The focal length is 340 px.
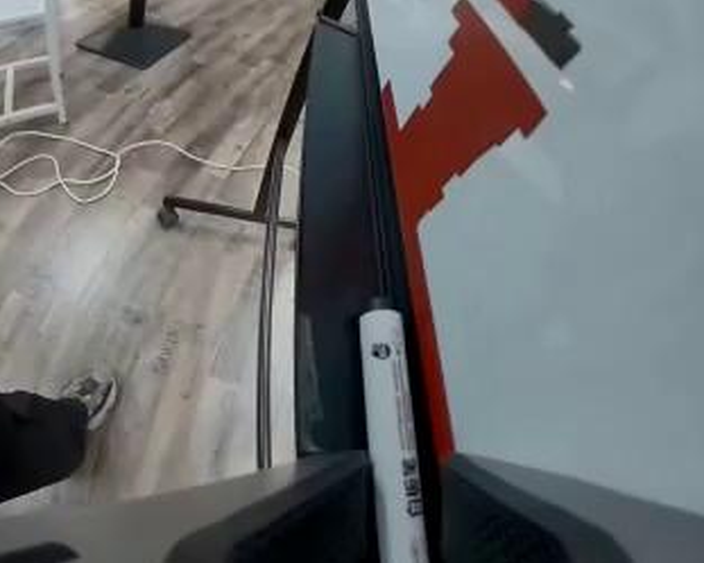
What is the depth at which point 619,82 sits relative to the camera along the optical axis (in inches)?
2.65

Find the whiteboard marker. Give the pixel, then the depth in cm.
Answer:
[390,457], 11.2 cm

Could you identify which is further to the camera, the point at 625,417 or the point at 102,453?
the point at 102,453

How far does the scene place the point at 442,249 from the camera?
0.131 metres

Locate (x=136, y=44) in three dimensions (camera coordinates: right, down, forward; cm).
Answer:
(-104.2, -110.1, 132.6)

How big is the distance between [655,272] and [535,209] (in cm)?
4.1

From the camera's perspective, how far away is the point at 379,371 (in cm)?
12.4

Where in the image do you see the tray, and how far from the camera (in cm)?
(340, 276), 15.1 cm

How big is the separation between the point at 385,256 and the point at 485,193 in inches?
2.35

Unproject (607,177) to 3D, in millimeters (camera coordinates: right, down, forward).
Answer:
(64, -27, 70)

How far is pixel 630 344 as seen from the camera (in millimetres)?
60

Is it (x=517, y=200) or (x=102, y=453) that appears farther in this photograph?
(x=102, y=453)

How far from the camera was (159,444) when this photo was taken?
29.57 inches

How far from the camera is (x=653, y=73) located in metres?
0.058

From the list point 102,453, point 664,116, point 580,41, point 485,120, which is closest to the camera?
point 664,116

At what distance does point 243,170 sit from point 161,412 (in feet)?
2.758

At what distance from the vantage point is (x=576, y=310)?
7.5 cm

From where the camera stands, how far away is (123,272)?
3.008 feet

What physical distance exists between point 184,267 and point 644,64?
1.090 m
